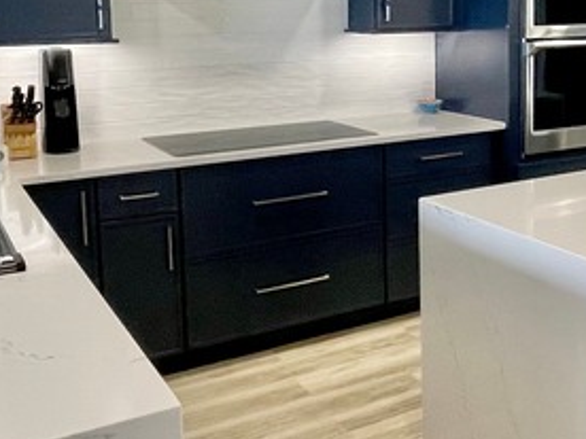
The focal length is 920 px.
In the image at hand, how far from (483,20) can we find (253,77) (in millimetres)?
1119

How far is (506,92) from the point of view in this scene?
13.8 feet

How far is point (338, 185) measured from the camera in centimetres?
391

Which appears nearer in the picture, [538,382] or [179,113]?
[538,382]

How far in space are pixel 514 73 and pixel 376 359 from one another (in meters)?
1.49

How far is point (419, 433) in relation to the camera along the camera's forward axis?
3088 millimetres

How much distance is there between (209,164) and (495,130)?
1392 mm

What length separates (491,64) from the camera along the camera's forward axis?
14.0 feet

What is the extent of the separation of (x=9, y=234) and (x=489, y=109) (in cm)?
261

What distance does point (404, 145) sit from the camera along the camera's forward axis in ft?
13.2

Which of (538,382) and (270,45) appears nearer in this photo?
(538,382)

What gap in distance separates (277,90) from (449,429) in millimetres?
2173

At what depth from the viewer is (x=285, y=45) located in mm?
4373

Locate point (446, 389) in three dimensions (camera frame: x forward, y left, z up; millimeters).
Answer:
(2653, -448, -492)

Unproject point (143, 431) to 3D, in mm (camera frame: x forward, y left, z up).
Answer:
(1291, 192, -281)

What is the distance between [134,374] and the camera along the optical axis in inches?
56.2

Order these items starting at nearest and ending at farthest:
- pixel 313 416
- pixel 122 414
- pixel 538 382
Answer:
pixel 122 414 → pixel 538 382 → pixel 313 416

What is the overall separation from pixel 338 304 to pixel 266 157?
0.74m

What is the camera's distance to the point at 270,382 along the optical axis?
3609 millimetres

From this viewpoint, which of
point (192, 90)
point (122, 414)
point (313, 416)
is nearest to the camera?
point (122, 414)

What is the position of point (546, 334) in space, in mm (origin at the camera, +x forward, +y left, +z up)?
(2199, -620, -283)

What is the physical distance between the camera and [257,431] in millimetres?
3211

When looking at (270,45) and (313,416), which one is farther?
(270,45)
